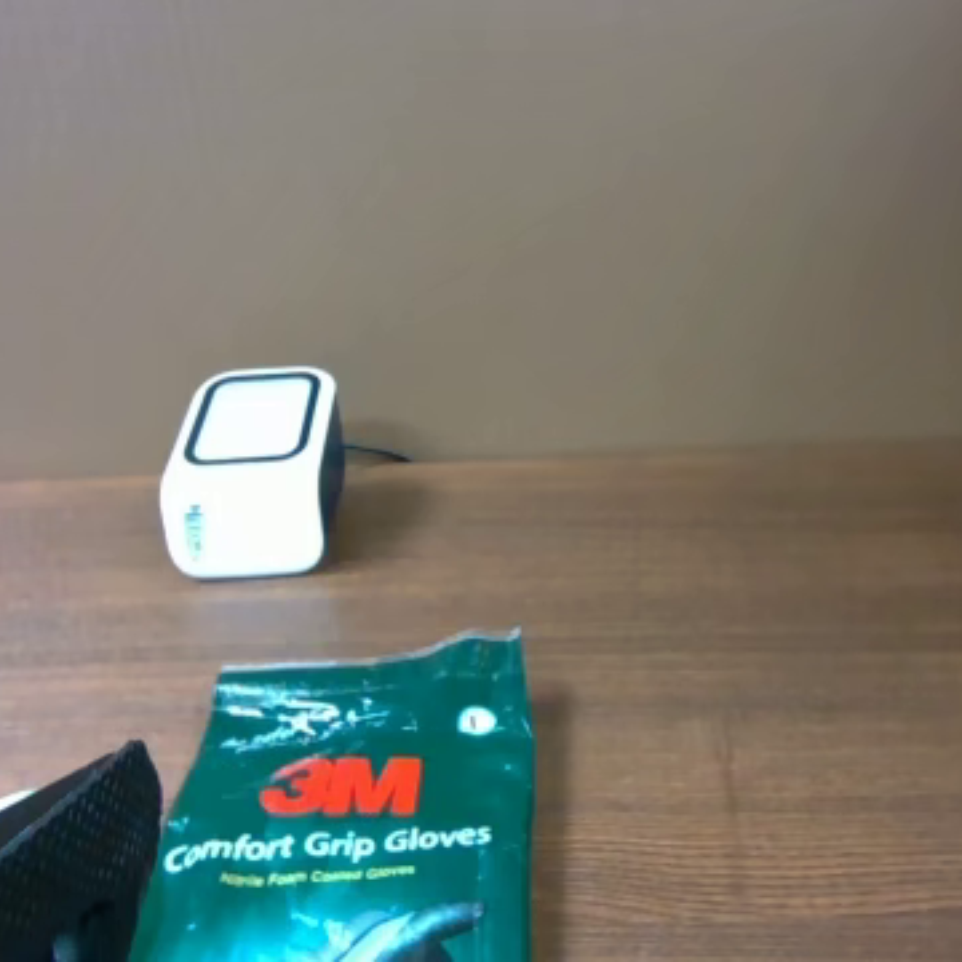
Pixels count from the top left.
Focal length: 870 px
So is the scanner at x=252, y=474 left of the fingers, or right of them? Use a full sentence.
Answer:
To center on the scanner at x=252, y=474, the arm must translate left.
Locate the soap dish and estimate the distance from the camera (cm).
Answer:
I can't see the soap dish here.
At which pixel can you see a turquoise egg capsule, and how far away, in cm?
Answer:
I can't spot any turquoise egg capsule.
